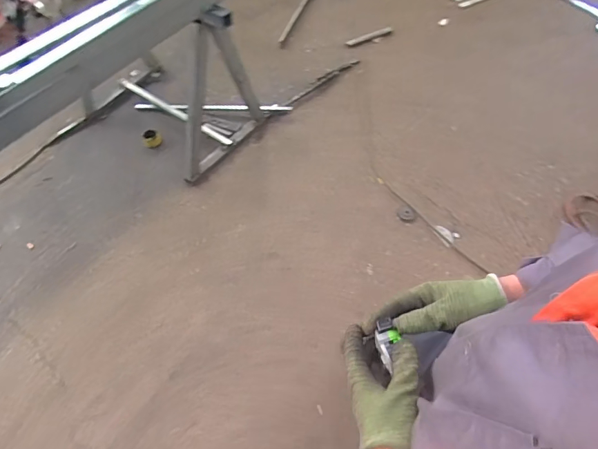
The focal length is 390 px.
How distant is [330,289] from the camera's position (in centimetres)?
164.2

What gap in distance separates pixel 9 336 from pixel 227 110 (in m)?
1.482

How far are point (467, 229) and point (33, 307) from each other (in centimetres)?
194.6

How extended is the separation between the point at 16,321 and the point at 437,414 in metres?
1.754

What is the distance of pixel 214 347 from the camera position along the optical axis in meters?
1.491

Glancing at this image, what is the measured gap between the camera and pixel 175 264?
1733 mm

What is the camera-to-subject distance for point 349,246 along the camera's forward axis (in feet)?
5.794

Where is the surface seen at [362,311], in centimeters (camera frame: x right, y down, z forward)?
(26.1, 35.7, 158.5)

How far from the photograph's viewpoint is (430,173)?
2.039 m

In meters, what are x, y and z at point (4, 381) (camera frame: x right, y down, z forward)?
(-1.093, 0.583, 1.438)

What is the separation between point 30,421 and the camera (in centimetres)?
137.3

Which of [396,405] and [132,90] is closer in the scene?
[396,405]

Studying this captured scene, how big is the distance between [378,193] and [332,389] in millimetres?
948

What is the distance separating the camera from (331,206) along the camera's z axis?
1878mm

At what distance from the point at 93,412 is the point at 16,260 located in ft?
2.728

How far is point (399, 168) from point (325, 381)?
1.155m

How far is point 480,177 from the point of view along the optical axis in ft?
6.799

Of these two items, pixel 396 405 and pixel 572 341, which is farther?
pixel 396 405

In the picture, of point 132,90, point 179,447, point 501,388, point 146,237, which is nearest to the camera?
point 501,388

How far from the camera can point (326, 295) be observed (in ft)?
5.324

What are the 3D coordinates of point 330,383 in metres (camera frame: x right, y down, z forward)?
(0.116, 0.586, 1.427)

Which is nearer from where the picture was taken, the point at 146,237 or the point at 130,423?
the point at 130,423

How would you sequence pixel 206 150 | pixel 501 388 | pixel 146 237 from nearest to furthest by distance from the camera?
pixel 501 388 → pixel 146 237 → pixel 206 150
